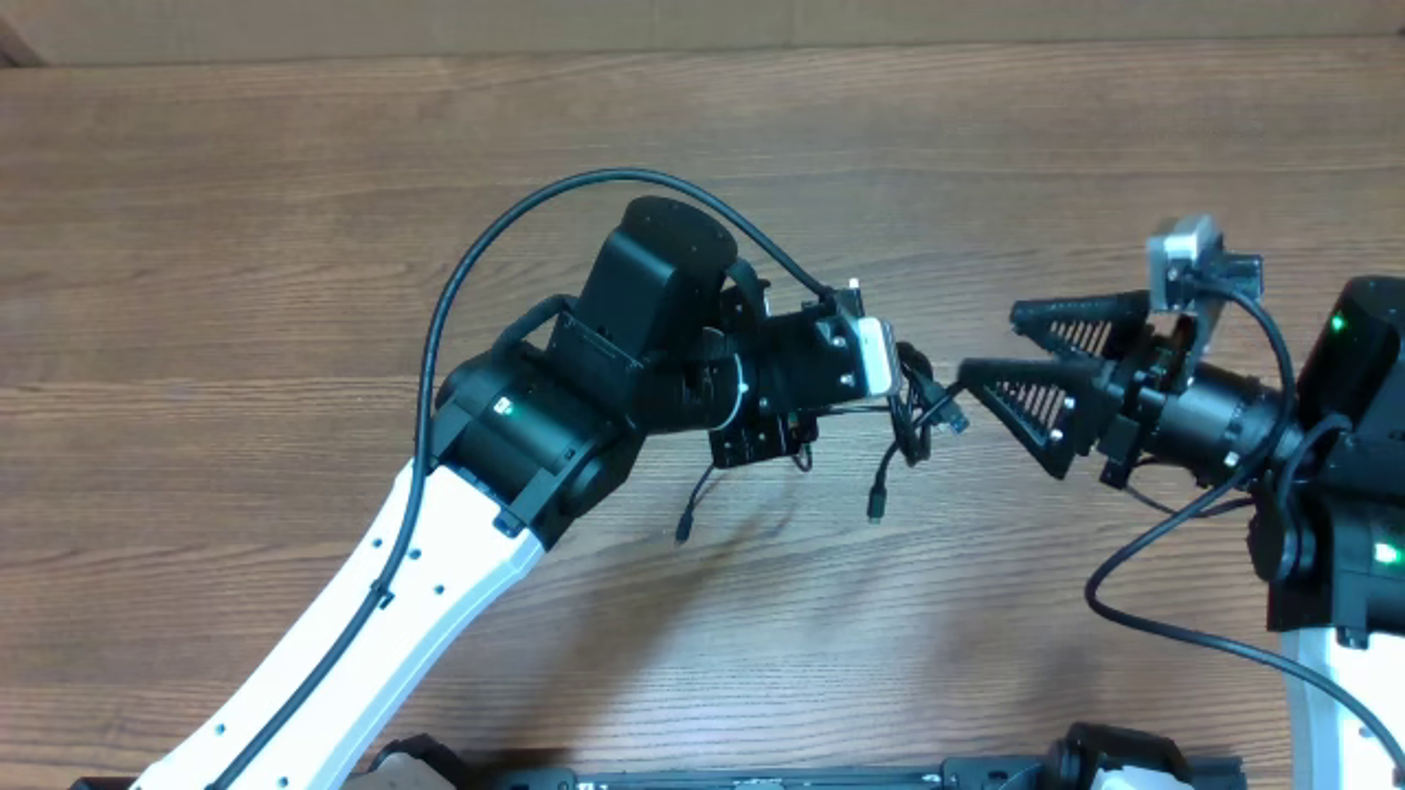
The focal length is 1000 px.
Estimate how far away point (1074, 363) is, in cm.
61.7
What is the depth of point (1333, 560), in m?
0.438
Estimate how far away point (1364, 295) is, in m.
0.469
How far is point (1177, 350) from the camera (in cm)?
54.2
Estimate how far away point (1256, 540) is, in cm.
48.0
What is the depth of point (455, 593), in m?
0.418
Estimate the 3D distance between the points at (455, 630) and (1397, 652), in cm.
40.6
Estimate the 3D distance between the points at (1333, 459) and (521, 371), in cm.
38.2
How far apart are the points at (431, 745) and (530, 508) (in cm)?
36.6
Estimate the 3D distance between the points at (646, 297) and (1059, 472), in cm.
25.3
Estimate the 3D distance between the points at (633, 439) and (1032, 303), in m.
0.285
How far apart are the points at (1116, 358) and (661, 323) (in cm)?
29.9
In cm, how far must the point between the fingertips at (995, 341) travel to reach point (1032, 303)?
4.0
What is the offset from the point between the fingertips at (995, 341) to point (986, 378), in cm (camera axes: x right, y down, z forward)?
-1.5, 2.3, -3.5
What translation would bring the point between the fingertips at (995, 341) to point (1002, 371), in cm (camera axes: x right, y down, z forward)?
-0.9, 1.9, -4.4
